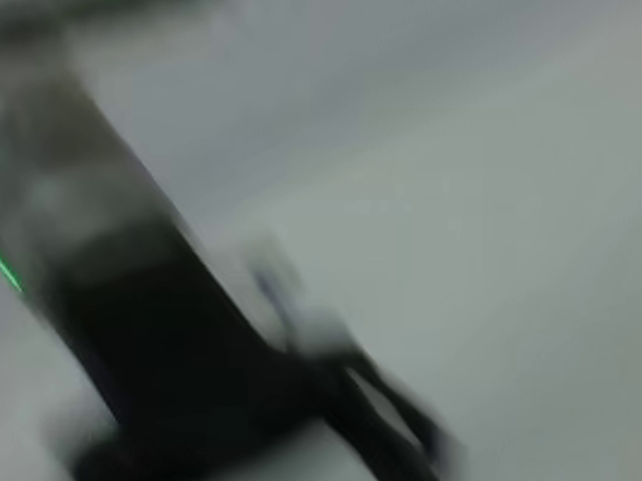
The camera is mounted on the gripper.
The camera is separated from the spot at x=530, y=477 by 21.5 in.
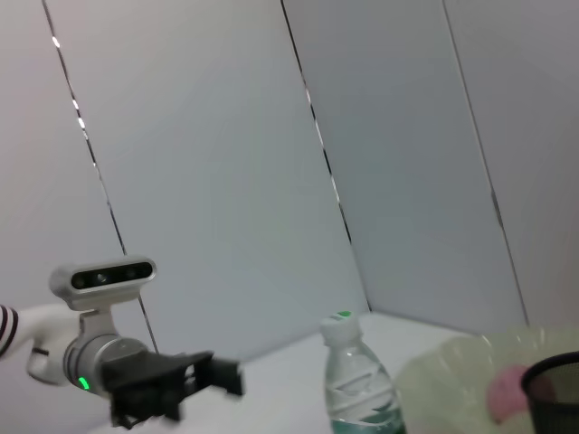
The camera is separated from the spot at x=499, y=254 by 27.6 in.
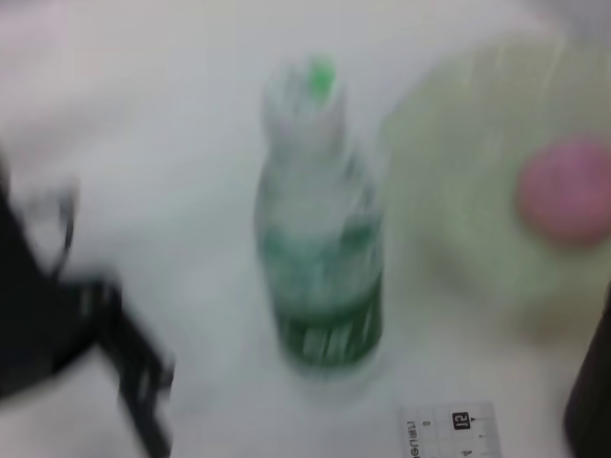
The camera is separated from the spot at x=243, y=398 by 14.7 in.
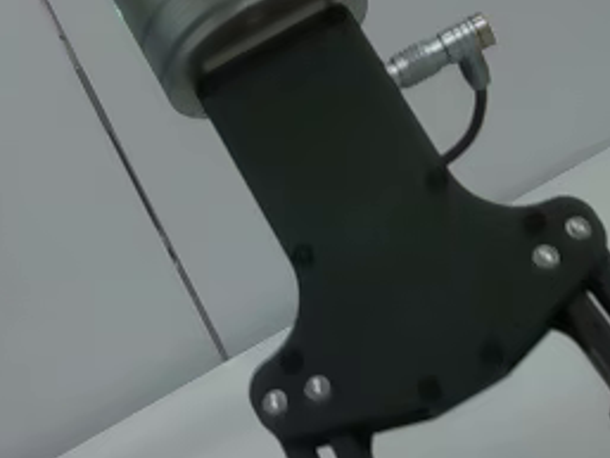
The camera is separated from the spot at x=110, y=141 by 36.2 in.
